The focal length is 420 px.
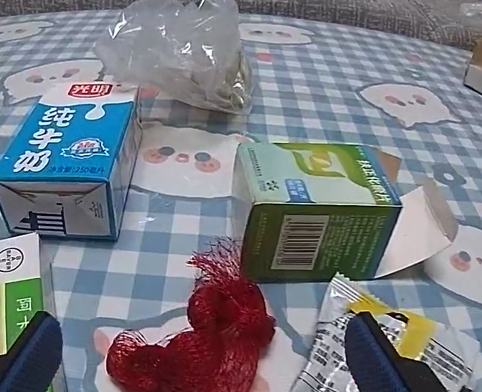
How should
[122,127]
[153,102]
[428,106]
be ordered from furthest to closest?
[428,106] → [153,102] → [122,127]

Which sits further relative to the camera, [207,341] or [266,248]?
[266,248]

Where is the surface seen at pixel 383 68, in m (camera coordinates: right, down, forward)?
(0.165, -0.145, 0.442)

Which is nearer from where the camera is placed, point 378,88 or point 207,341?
point 207,341

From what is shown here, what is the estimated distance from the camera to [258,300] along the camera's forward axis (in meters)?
0.175

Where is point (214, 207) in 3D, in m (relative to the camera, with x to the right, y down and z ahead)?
(-0.015, 0.007, 0.243)

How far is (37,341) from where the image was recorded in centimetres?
8.7

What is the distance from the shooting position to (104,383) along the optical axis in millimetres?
155

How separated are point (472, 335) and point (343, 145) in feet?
0.409

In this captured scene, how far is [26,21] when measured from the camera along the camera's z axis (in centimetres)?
48.8

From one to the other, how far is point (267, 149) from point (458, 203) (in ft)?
0.523

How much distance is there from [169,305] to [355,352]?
10.8 cm

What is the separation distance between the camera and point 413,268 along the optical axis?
22.1 cm

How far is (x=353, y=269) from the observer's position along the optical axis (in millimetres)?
206

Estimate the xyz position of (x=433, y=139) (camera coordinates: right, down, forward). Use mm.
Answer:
(169, -50, 334)

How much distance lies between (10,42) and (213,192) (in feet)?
1.202

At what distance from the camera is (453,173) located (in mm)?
298

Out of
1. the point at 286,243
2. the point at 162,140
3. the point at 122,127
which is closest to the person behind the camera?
the point at 286,243

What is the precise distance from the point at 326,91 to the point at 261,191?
22.6 centimetres

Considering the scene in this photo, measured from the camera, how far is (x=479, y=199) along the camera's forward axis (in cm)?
27.7

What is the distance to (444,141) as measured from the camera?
0.334 m

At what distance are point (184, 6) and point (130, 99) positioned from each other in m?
0.080

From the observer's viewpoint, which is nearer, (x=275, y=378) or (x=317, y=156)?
(x=275, y=378)
